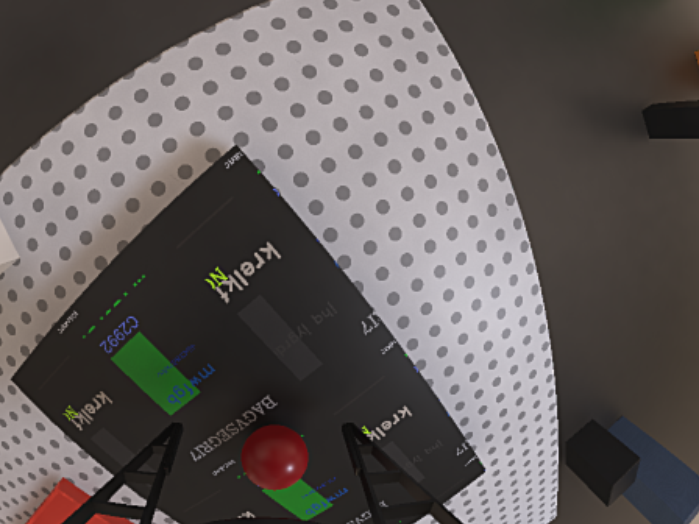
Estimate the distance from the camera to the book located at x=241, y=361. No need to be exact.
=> Approximately 16 centimetres.
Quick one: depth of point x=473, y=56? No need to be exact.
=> Approximately 90 centimetres.
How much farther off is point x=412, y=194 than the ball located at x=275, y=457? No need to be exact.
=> Approximately 5 centimetres.
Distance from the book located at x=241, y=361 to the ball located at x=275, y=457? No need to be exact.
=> Approximately 5 centimetres.
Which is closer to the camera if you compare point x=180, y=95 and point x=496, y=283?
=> Point x=180, y=95.
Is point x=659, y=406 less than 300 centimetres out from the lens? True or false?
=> True.
